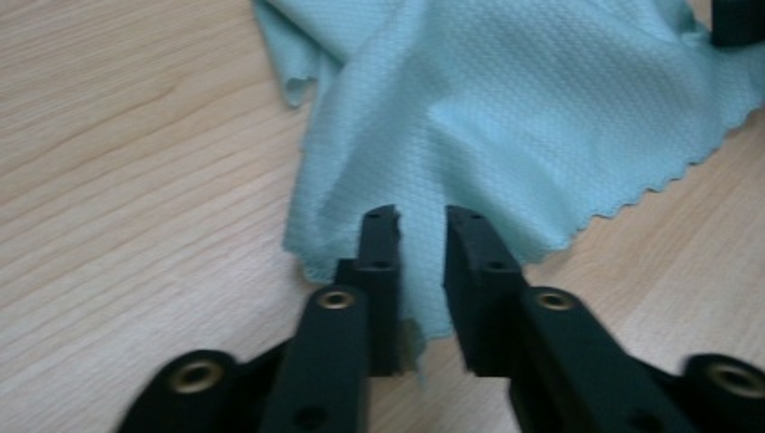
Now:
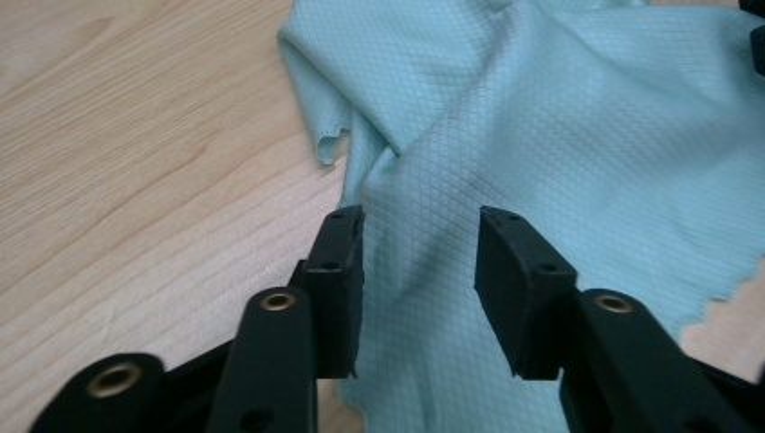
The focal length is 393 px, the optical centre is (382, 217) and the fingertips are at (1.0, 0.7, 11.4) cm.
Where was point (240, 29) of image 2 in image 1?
out of view
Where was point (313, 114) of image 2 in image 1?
[282, 64]
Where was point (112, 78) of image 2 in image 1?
[82, 22]
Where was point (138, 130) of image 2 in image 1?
[105, 69]
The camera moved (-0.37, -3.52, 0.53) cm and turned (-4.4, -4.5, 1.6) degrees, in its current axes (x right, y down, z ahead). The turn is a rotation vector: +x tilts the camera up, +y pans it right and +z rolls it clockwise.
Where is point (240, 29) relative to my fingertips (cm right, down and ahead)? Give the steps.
Same point in image 1: out of view, so can't triangulate
Depth ≈ 18.2 cm
Right of the camera = (x - centre x) × depth / focal length = (240 - 382) × 18.2 / 393 = -6.6 cm
Down from the camera = (y - centre y) × depth / focal length = (29 - 217) × 18.2 / 393 = -8.7 cm
Offset = (right, down, depth) - fingertips = (-6.6, -8.7, 18.2) - (1.0, 0.7, 11.4) = (-7.6, -9.4, 6.8) cm
Between the fingers? no
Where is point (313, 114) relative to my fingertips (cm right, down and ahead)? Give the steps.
Same point in image 1: (282, 64)
Lens distortion: small
Without the rotation = (282, 64) rotated by (4.4, 4.5, -1.6) degrees = (307, 34)
Shift in y = 34 - 114 = -80 px
Pixels from centre = 34 - 217 = -183 px
Depth = (focal length × move down - pixels from centre × move ahead) / shift = (393 × (-3.52) - (-183) × 0.53) / (-80) = (-1383.36 - (-96.99)) / (-80) = -1286.37 / (-80) = 16.1 cm
Right of the camera = (x - centre x) × depth / focal length = (313 - 382) × 16.1 / 393 = -2.8 cm
Down from the camera = (y - centre y) × depth / focal length = (114 - 217) × 16.1 / 393 = -4.2 cm
Offset = (right, down, depth) - fingertips = (-2.8, -4.2, 16.1) - (1.0, 0.7, 11.4) = (-3.8, -4.9, 4.7) cm
Between the fingers? no
